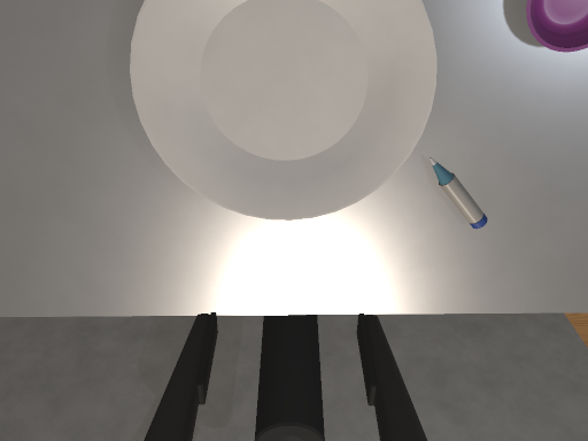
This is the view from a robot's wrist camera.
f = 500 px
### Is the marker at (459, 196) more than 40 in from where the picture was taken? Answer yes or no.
No.

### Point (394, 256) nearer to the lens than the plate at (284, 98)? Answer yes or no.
No.

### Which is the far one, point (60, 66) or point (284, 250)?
Comparing how far point (60, 66) and point (284, 250) are from the camera, the farther is point (284, 250).

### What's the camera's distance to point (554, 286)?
Relative to the camera, point (554, 286) sits at a depth of 20.7 in.

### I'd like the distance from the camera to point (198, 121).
Point (198, 121) sits 16.7 in from the camera.

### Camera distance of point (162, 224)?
The camera sees point (162, 224) at a depth of 19.1 in.

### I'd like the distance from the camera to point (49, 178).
Seen from the camera, point (49, 178) lies at a depth of 18.1 in.

